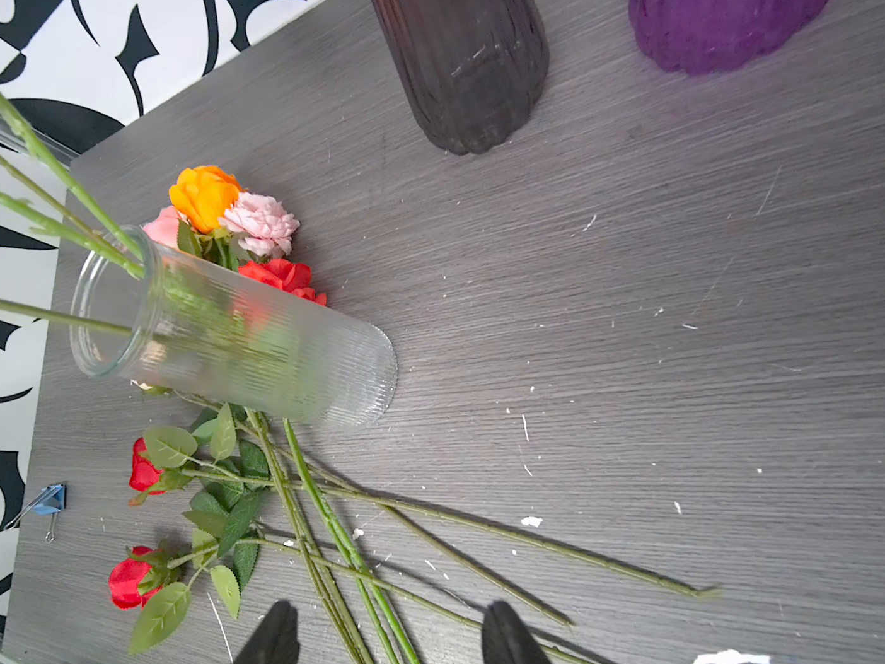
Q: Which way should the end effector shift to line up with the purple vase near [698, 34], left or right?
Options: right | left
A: right
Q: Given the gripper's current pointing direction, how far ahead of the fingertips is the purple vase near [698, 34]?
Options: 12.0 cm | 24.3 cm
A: 24.3 cm
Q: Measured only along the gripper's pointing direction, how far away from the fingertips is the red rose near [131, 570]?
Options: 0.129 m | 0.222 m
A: 0.222 m
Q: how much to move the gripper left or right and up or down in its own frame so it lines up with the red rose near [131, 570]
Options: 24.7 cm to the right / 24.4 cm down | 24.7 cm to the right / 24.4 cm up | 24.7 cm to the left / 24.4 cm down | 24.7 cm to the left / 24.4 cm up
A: 24.7 cm to the left / 24.4 cm down
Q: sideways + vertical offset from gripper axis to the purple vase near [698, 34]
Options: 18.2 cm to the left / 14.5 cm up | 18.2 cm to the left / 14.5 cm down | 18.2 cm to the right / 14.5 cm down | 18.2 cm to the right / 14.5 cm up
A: 18.2 cm to the right / 14.5 cm up
